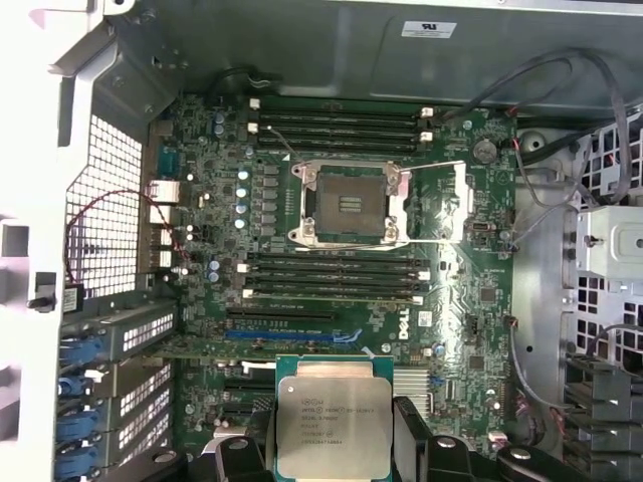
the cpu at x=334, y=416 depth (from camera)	14.3 cm
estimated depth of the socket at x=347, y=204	33.8 cm
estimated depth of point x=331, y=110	33.9 cm
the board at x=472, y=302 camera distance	34.1 cm
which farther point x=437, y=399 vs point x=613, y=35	point x=437, y=399
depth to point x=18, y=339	34.8 cm
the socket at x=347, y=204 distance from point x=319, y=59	11.5 cm
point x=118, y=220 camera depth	27.0 cm
